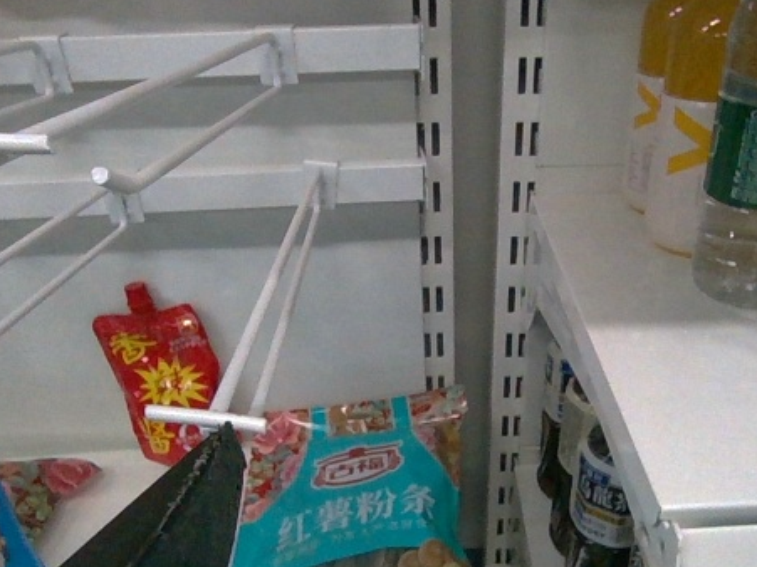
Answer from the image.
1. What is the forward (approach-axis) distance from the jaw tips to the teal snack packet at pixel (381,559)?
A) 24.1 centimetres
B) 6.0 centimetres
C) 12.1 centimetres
A
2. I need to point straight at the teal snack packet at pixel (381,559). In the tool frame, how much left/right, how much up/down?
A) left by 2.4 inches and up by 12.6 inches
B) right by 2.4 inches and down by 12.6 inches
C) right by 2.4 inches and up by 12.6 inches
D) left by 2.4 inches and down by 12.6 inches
D
